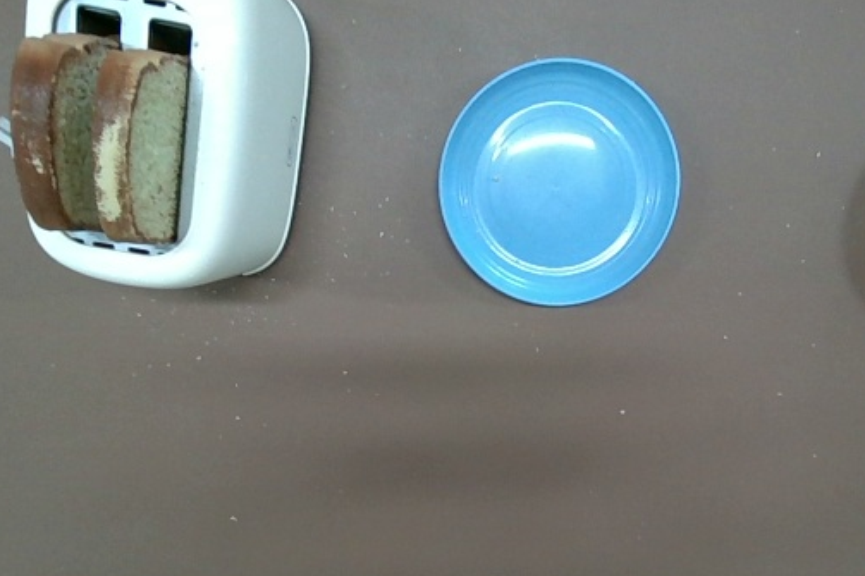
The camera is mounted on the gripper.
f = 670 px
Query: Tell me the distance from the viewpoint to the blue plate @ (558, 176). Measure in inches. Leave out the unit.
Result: 22.2
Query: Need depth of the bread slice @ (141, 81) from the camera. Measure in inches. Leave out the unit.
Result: 13.4
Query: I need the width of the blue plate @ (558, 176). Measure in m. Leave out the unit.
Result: 0.198
